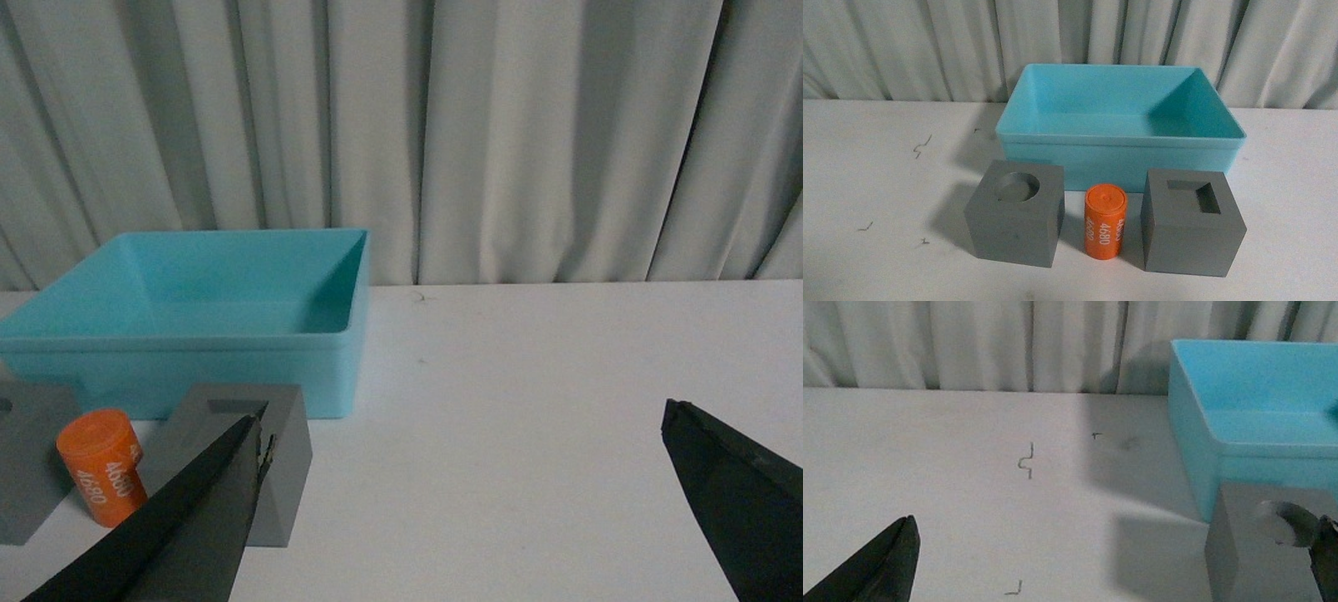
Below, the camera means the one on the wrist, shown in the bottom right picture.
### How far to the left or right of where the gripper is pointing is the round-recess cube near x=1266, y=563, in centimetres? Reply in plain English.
The lateral move that lines the hand up with the round-recess cube near x=1266, y=563 is 13.1 cm to the right.

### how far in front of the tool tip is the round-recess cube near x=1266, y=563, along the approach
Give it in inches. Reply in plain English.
The approach depth from the fingertips to the round-recess cube near x=1266, y=563 is about 6.2 in.

